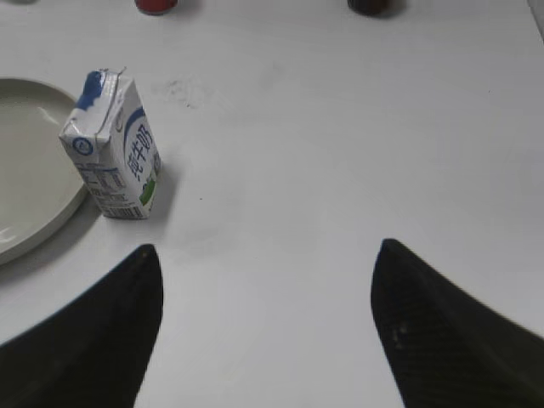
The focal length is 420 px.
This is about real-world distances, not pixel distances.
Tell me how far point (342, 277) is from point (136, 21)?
0.40 m

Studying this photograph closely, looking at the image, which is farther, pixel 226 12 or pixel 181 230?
pixel 226 12

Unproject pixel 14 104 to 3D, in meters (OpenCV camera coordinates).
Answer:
(-0.242, -0.079, 0.392)

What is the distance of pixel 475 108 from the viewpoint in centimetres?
43.7

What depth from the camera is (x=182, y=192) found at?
36.3 centimetres

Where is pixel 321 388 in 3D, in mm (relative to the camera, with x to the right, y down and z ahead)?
(30, 127, 267)

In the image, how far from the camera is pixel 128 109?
0.28 m

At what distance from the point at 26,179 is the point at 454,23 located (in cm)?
50.4

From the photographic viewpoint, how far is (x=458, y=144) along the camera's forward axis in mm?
407

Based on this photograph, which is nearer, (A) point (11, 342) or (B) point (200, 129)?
(A) point (11, 342)

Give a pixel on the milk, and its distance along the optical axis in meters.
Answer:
(113, 147), 0.258 meters

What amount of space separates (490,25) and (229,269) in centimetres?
45.0

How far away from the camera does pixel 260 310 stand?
29.8 cm

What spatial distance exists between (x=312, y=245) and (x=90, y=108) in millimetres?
187

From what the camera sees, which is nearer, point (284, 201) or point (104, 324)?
point (104, 324)

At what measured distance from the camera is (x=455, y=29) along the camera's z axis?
1.692 ft

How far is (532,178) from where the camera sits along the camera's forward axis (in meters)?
0.38

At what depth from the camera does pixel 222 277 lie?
313mm
